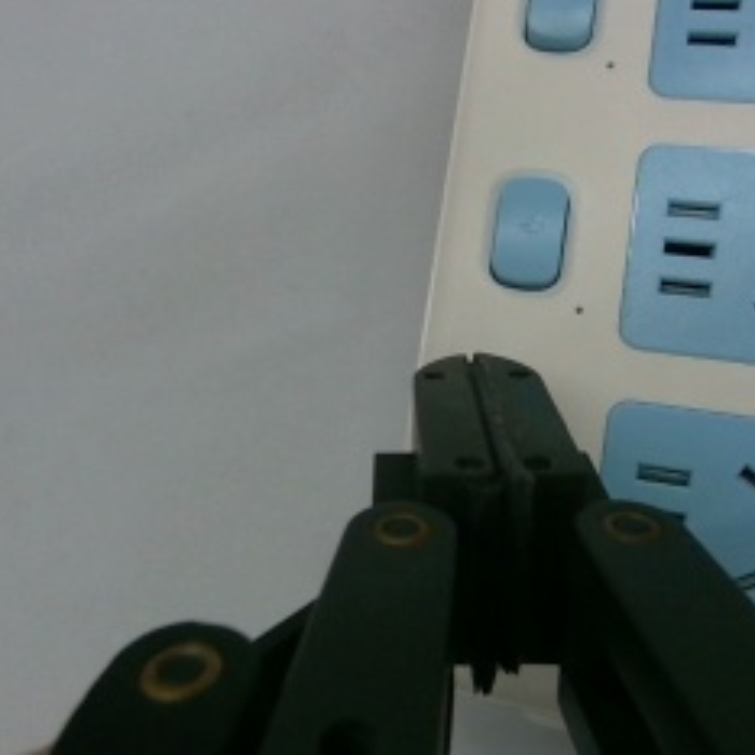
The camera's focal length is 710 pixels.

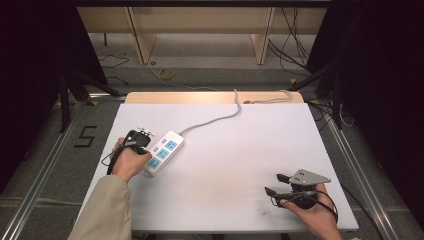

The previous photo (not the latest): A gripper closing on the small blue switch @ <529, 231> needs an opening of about 1.1 cm.
